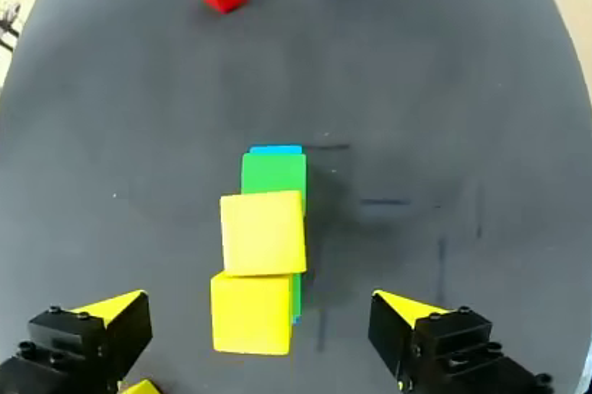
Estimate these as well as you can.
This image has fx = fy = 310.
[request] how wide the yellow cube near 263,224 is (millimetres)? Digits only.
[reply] 30
